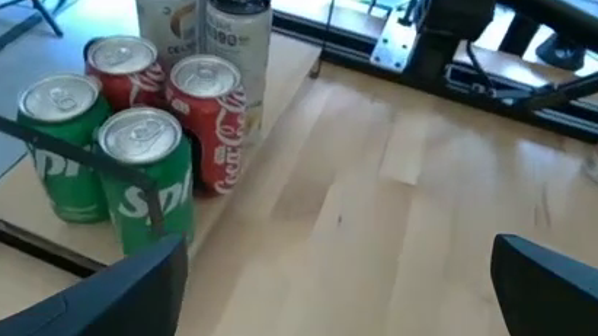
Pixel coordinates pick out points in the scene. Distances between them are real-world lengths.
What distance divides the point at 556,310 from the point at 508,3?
910 millimetres

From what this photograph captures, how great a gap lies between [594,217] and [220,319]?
450mm

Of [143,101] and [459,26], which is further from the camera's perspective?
[459,26]

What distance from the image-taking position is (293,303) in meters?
0.433

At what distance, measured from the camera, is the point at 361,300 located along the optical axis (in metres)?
0.444

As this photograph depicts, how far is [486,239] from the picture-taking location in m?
0.515

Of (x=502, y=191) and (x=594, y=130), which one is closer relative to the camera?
(x=502, y=191)

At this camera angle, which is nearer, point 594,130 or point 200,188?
point 200,188

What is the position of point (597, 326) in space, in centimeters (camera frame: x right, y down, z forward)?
(4.6, 2.5, 7.3)

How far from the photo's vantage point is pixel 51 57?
6.557ft

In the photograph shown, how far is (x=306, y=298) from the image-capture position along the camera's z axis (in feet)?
1.437

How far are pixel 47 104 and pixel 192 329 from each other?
0.711 feet

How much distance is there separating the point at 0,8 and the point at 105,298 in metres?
2.620

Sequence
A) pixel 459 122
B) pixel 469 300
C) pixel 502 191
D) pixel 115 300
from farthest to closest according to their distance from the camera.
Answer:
pixel 459 122, pixel 502 191, pixel 469 300, pixel 115 300

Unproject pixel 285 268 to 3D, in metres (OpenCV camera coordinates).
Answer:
(-0.013, 0.098, 0.457)

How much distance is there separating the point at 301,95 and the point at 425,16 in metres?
0.191

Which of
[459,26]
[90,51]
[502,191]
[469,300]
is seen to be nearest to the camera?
[90,51]

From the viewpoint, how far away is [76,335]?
0.063 m

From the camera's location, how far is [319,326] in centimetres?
42.0

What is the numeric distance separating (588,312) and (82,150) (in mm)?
281

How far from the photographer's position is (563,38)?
2.701ft

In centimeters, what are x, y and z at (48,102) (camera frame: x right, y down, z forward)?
(-17.7, -4.6, 32.9)

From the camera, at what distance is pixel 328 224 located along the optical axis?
1.635 ft
